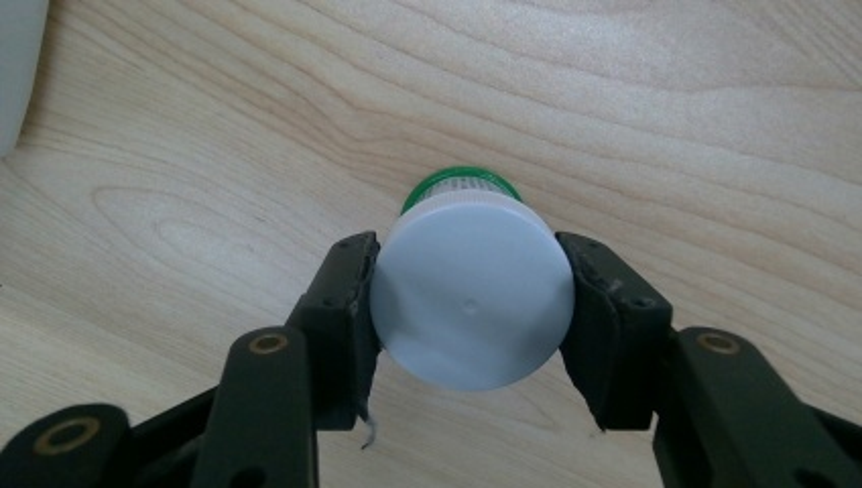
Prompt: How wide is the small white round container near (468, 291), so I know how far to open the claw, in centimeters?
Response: 3.6 centimeters

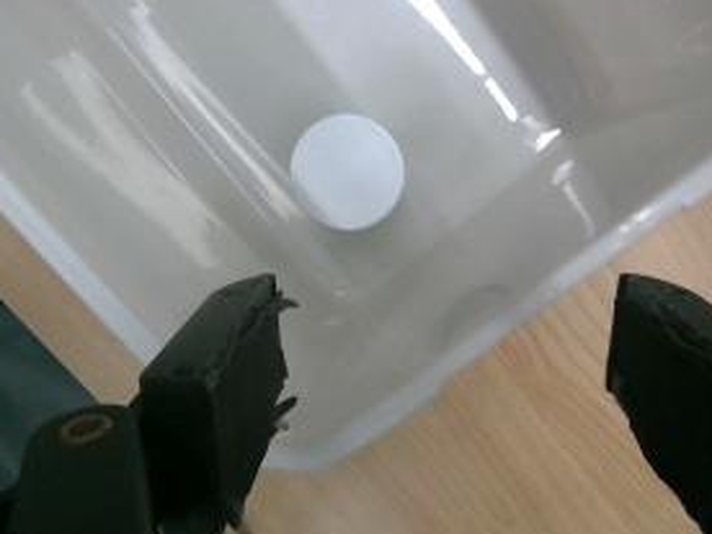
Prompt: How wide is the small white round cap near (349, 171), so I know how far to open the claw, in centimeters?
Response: 4.0 centimeters

